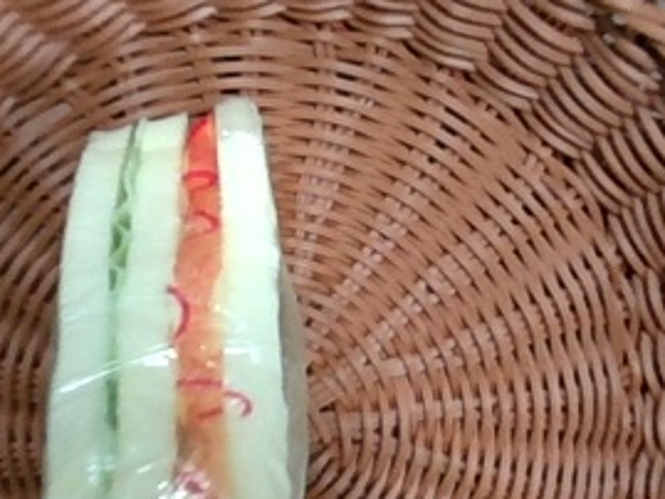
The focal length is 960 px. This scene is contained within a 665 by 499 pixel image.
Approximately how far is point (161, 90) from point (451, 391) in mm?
116

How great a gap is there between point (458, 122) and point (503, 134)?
1.3 cm

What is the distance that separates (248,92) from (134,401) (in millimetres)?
106

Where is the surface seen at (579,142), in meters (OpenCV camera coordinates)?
(0.064, -0.028, 0.266)

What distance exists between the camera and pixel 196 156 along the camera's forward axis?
0.227m

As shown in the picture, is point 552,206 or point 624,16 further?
point 552,206

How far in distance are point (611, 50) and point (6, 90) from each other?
0.153 meters

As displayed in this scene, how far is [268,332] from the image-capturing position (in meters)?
0.201

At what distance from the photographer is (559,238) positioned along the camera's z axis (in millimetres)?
274

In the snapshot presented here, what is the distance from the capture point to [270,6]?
260 millimetres

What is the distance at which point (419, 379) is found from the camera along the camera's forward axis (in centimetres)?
27.2

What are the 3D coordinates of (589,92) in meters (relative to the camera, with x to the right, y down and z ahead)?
(0.063, -0.039, 0.253)

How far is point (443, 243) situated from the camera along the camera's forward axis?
270 mm

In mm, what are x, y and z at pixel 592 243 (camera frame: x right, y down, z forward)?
(71, -1, 278)

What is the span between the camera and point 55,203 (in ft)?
0.859

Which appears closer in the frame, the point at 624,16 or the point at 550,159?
the point at 624,16

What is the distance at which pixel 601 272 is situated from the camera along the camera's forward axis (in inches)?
10.89

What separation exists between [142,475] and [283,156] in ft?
0.371

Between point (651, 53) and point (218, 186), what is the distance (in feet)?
0.339

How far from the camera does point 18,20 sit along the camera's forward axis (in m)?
0.239
